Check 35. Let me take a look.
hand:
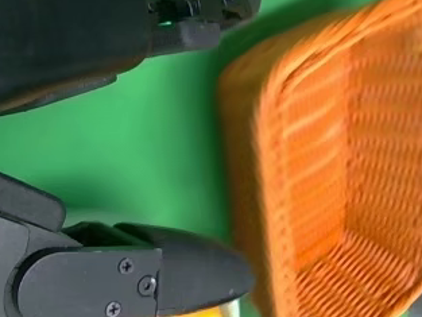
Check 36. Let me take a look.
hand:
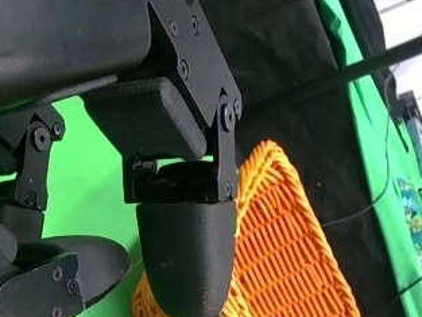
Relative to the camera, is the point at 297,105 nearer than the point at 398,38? yes
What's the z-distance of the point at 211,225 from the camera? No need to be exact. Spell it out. one hundred thirty millimetres
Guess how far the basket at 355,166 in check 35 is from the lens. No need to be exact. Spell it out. four hundred seventy-nine millimetres
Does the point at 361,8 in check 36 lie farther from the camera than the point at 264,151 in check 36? yes
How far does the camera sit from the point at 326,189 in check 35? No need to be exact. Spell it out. four hundred seventy-three millimetres
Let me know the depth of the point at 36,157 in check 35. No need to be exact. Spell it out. two hundred ninety-two millimetres
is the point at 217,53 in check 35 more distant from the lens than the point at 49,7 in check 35 yes
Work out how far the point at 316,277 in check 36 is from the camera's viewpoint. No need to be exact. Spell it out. four hundred forty-nine millimetres
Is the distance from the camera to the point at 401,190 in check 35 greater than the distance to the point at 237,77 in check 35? yes
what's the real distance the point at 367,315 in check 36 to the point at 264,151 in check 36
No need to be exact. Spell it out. seven hundred twenty-four millimetres
